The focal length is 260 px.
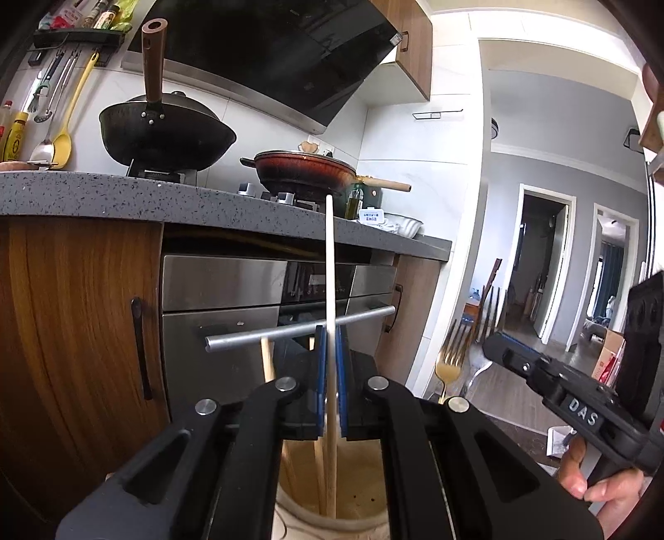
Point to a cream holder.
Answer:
(332, 511)

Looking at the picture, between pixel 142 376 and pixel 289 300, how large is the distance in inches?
10.71

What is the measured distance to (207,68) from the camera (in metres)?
0.56

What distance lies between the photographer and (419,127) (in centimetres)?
106.1

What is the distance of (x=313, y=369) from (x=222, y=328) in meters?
0.30

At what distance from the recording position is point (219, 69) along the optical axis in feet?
1.91

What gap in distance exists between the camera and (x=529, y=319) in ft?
11.63

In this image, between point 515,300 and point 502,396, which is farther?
point 515,300

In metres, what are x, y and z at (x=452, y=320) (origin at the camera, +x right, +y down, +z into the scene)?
(0.543, 0.208, 1.016)

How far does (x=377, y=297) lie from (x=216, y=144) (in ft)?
1.78

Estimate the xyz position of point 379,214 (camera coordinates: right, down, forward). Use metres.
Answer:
(0.172, -0.197, 0.834)

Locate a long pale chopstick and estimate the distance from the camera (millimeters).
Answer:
(329, 266), 153 millimeters

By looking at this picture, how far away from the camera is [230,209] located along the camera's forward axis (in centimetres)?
28.5

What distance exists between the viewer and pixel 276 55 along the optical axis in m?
0.64

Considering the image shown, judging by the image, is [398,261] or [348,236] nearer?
[348,236]

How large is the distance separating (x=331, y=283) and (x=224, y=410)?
9.5cm

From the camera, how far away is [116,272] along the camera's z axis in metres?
0.22

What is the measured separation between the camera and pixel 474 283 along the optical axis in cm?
316.4

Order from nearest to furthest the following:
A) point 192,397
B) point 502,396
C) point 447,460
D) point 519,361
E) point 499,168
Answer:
point 447,460, point 519,361, point 192,397, point 502,396, point 499,168
